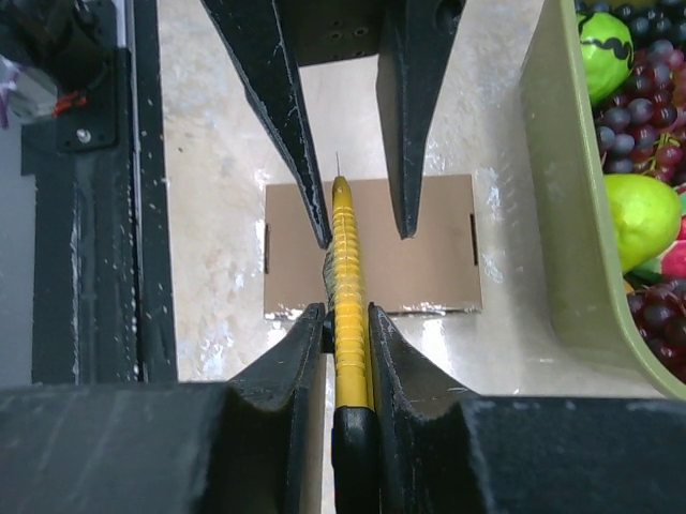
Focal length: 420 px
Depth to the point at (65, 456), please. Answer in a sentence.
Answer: The camera sees the point at (65, 456) at a depth of 3.1 cm.
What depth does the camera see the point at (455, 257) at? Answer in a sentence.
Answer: Relative to the camera, the point at (455, 257) sits at a depth of 38.8 cm.
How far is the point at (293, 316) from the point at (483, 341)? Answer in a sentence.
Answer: In the real scene, the point at (293, 316) and the point at (483, 341) are separated by 18.3 cm, point to point.
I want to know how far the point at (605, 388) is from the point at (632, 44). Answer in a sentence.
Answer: The straight-line distance between the point at (605, 388) and the point at (632, 44) is 31.4 cm.
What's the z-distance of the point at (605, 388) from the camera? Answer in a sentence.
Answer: Looking through the camera, the point at (605, 388) is about 38.5 cm away.
